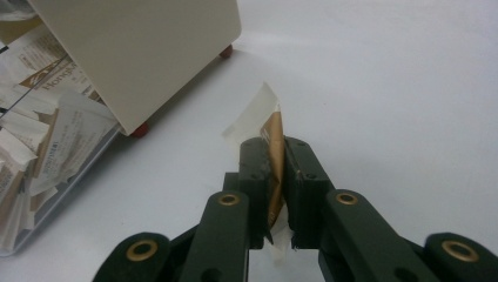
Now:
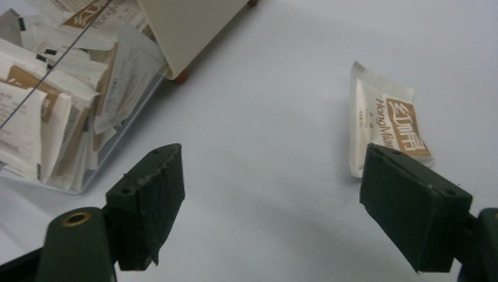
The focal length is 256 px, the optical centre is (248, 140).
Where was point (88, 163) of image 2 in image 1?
[23, 224]
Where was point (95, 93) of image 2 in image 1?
[32, 156]
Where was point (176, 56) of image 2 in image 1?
[129, 115]
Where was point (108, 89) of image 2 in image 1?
[47, 152]
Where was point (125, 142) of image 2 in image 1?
[72, 198]
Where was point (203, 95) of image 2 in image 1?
[158, 151]
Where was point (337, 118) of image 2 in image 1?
hidden
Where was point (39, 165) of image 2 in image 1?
out of view
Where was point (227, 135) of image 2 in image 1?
[170, 198]
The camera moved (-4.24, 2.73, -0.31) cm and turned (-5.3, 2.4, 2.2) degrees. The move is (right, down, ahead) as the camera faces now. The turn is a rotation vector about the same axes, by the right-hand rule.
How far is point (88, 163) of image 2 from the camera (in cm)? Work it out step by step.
Match in image 1: (23, 224)
Lens distortion: small
Without the rotation = (23, 224) rotated by (5.3, -2.4, -2.2) degrees = (13, 210)
Parallax in x = 13 − 88 = -75 px
Pixels from centre = 13 − 248 = -235 px
Depth = (focal length × move right − pixels from centre × move ahead) / parallax = (256 × (-4.24) − (-235) × (-0.31)) / (-75) = (-1085.44 − 72.85) / (-75) = -1158.29 / (-75) = 15.4 cm
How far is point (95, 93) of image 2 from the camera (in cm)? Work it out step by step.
Match in image 1: (32, 156)
Lens distortion: small
Without the rotation = (32, 156) rotated by (5.3, -2.4, -2.2) degrees = (14, 141)
Parallax in x = 14 − 95 = -81 px
Pixels from centre = 14 − 248 = -234 px
Depth = (focal length × move right − pixels from centre × move ahead) / parallax = (256 × (-4.24) − (-234) × (-0.31)) / (-81) = (-1085.44 − 72.54) / (-81) = -1157.98 / (-81) = 14.3 cm
